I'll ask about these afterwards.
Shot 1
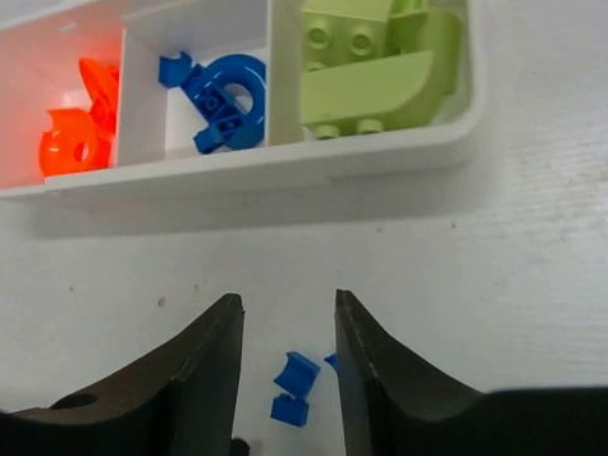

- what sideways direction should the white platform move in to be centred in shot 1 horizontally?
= left
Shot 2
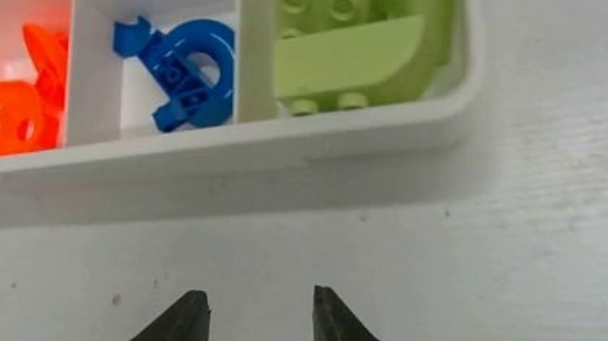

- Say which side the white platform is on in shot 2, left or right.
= right
